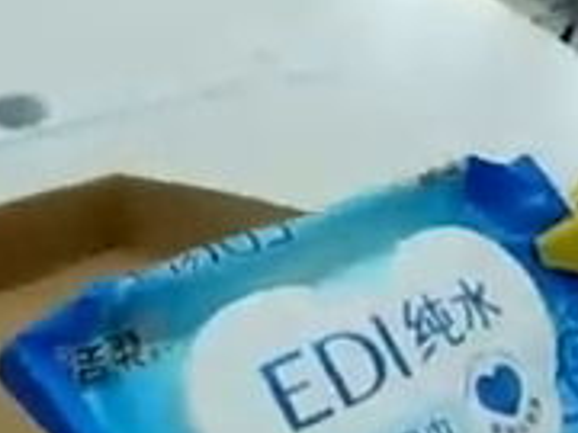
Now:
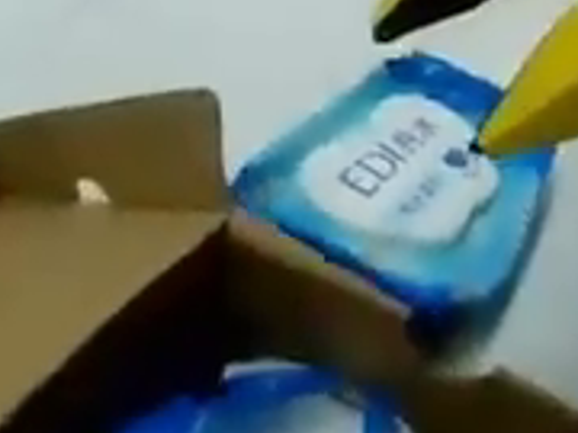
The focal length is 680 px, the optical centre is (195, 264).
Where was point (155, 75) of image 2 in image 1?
[299, 188]
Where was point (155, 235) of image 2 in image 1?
hidden
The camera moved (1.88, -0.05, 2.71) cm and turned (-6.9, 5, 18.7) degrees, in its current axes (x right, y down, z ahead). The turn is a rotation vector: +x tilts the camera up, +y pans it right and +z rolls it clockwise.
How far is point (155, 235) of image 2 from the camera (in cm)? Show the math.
Same point in image 1: hidden, so can't triangulate
Depth ~ 21.0 cm
